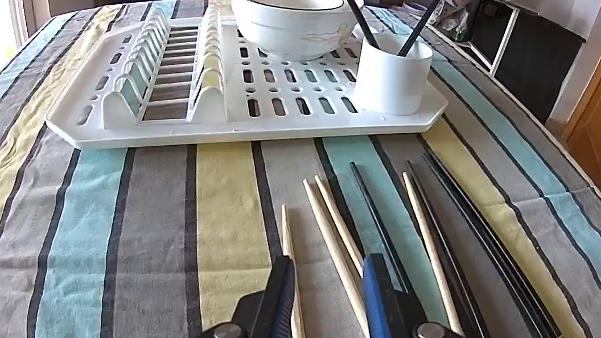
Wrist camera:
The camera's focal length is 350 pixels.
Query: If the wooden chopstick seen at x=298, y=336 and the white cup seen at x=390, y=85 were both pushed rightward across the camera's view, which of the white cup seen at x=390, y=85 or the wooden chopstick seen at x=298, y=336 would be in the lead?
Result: The white cup
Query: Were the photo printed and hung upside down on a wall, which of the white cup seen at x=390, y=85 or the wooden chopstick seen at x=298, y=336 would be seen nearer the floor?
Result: The white cup
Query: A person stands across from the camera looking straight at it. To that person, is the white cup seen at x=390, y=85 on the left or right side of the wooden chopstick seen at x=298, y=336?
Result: Left
